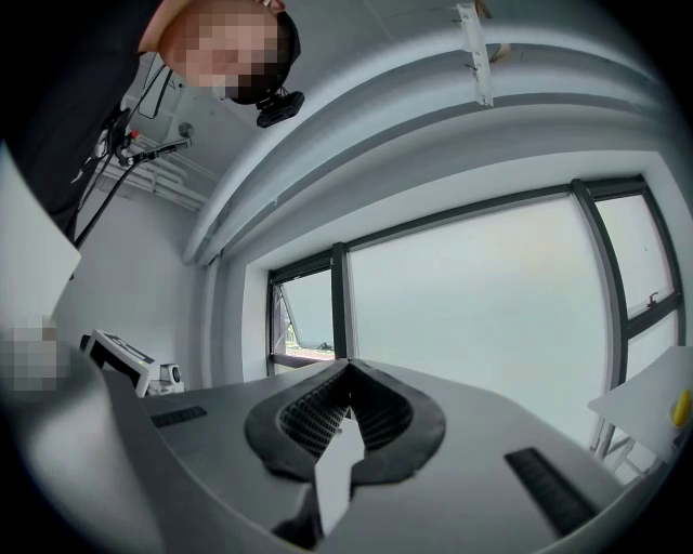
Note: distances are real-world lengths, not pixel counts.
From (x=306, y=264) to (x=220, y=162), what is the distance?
6.651 feet

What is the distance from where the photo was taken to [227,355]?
1408mm

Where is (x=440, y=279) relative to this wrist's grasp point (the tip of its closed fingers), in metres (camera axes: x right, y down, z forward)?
(0.512, -0.036, 0.739)

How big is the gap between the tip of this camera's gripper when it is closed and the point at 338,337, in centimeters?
97.3

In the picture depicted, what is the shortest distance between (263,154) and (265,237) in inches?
30.52

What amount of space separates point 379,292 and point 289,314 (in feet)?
3.492

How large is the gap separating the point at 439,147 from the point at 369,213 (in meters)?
0.489

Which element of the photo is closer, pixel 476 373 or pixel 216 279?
pixel 476 373

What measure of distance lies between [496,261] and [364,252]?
81.5 cm

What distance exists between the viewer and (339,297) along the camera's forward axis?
107.3cm

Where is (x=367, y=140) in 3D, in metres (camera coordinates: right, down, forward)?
(0.089, -0.682, 0.674)

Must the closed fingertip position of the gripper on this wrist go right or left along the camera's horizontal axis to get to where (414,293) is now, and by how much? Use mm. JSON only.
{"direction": "right", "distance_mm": 382}

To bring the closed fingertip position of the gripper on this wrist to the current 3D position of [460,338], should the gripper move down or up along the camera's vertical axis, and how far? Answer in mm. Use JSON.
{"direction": "down", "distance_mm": 269}

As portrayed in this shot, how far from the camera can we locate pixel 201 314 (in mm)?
1513

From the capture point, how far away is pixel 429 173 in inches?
24.49

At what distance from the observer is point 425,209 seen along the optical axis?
0.816 m

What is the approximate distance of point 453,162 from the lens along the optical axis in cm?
56.6

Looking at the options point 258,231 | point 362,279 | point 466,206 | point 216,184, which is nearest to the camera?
point 466,206

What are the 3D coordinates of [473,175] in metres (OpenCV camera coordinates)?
(0.547, -0.446, 0.551)

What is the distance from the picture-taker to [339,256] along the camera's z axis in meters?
1.140

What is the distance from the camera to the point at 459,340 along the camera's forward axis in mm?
730

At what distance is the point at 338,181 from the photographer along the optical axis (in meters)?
0.892

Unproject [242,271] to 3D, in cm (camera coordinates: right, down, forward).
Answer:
(-107.1, -5.6, 145.6)

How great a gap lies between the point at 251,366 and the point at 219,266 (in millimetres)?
1287

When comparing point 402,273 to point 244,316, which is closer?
point 402,273

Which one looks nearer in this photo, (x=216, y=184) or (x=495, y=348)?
(x=495, y=348)

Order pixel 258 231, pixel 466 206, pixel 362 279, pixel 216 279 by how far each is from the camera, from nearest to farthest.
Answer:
1. pixel 466 206
2. pixel 362 279
3. pixel 258 231
4. pixel 216 279
